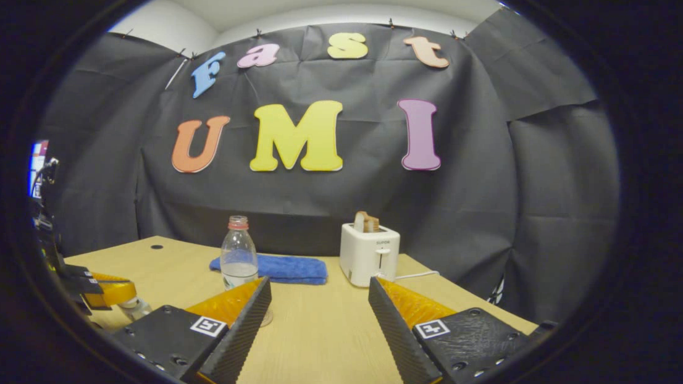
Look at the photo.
Operator: When you look at this picture and think about how far things are from the camera, which would you say is nearer, the bottle at pixel (239, 249) or the white toaster at pixel (368, 253)?
Robot: The bottle
Operator: When you look at this picture and think about how far things are from the camera, which would you say is nearer, the surface at (217, 166) or the surface at (310, 288)?
Robot: The surface at (310, 288)
Operator: When you look at this picture and think about how far things are from the camera, which would you say is nearer, the surface at (471, 231) or the surface at (306, 97)?
Robot: The surface at (471, 231)
Operator: When you look at this picture and think about how far things are from the camera, which would you say is nearer, the surface at (241, 291) or the surface at (212, 88)?
Robot: The surface at (241, 291)
Operator: How far away from the viewer does the surface at (476, 183) sit?
Robot: 24.4 inches
